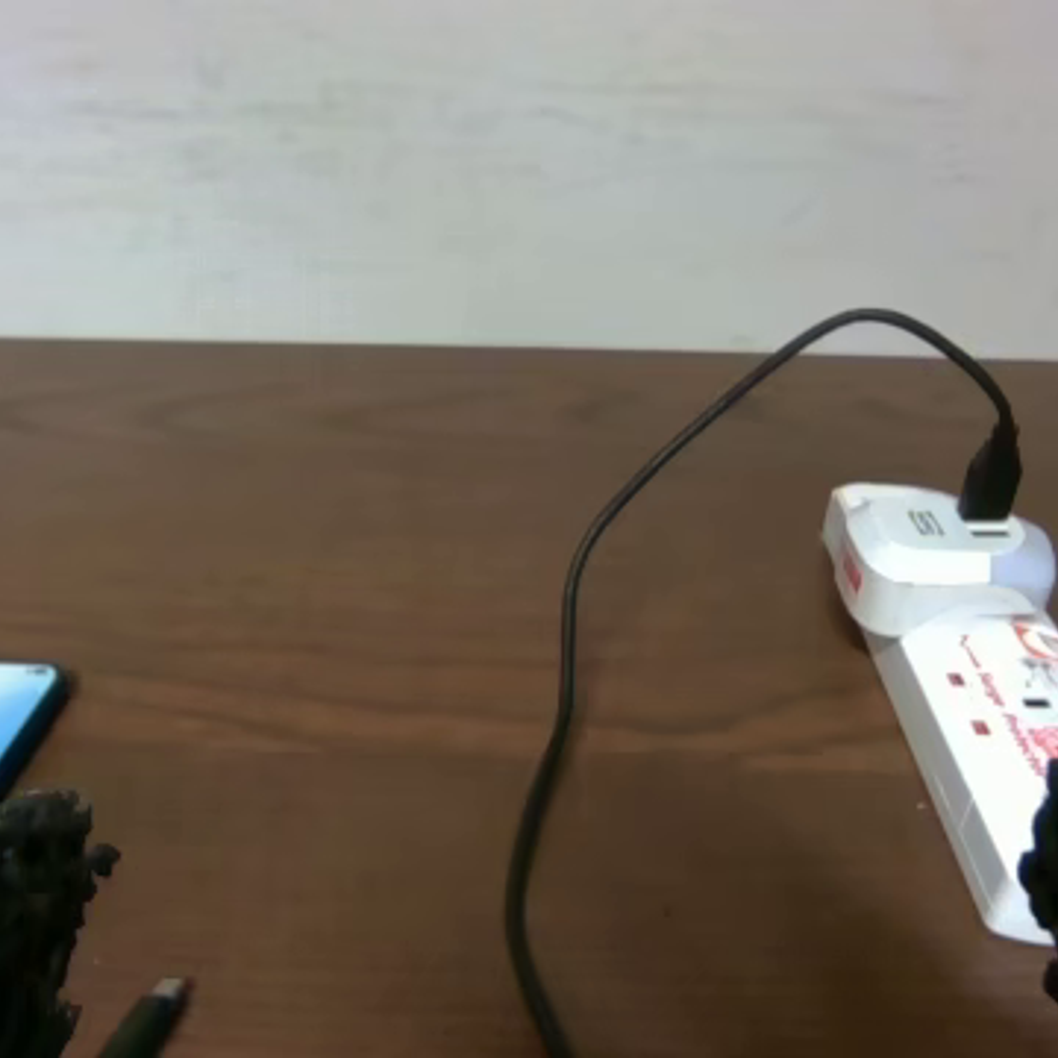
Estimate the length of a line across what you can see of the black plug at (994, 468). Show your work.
Real size ≈ 3.6 cm
Endpoints: (979, 521), (1009, 420)
Apparent size = sqrt((1009 - 979)^2 + (521 - 420)^2) = 105 px
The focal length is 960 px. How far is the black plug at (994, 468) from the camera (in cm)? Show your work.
Distance from the camera = focal length * real size / apparent size = 960 * 3.6 / 105 = 32.9 cm
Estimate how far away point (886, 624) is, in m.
0.331
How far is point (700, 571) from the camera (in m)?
0.405
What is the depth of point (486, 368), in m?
0.575
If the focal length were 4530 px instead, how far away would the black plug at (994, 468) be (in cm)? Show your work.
Distance from the camera = focal length * real size / apparent size = 4530 * 3.6 / 105 = 155.3 cm
